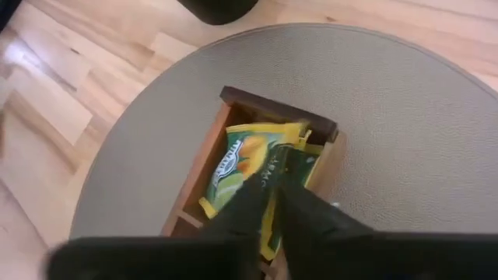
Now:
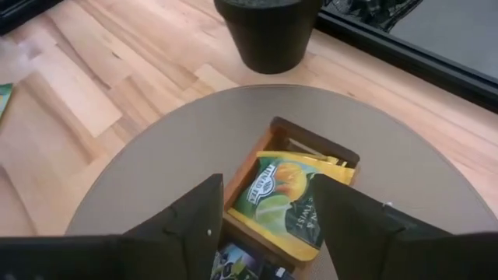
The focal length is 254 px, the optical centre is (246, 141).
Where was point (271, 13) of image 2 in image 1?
out of view
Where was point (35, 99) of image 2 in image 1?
[19, 119]
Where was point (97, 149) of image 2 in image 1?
[78, 157]
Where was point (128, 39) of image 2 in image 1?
[81, 28]
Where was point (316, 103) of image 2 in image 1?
[287, 45]
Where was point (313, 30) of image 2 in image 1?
out of view
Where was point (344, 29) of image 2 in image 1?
out of view
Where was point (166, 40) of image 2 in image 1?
[117, 16]
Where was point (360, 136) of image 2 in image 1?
[347, 74]
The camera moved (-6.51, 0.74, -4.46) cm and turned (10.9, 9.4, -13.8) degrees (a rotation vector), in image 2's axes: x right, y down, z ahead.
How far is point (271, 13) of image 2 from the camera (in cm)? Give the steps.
In image 1: out of view, so can't triangulate
Depth ≈ 21.6 cm
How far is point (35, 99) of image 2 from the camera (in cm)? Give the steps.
In image 1: (19, 119)
Lens distortion: small
Without the rotation = (19, 119) rotated by (-10.9, -9.4, 13.8) degrees = (-54, 100)
Shift in x = -54 - 35 = -89 px
Pixels from centre = -54 - 246 = -300 px
Depth = (focal length * move right - pixels from centre * move ahead) / shift = (254 * (-6.51) - (-300) * (-4.46)) / (-89) = (-1653.54 - 1338) / (-89) = -2991.54 / (-89) = 33.6 cm
